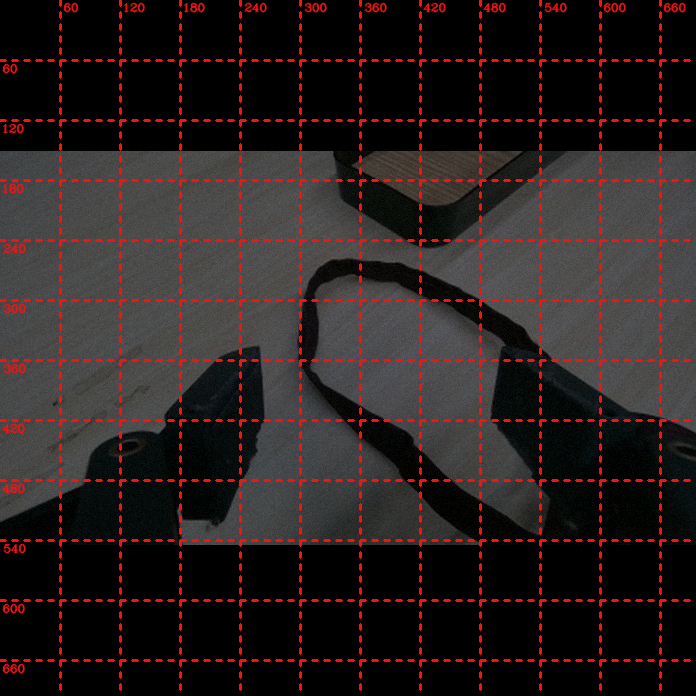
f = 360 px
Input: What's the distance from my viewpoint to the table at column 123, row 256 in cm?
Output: 24.0
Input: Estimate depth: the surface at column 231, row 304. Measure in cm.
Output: 21.0
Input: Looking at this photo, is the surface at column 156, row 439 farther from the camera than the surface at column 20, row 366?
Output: No.
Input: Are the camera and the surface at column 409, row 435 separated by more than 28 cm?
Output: No.
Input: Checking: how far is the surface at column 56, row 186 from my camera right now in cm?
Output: 29.3
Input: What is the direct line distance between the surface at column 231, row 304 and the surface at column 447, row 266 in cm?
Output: 13.0
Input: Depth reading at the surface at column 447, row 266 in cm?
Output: 21.4
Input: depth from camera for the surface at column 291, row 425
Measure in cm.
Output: 16.7
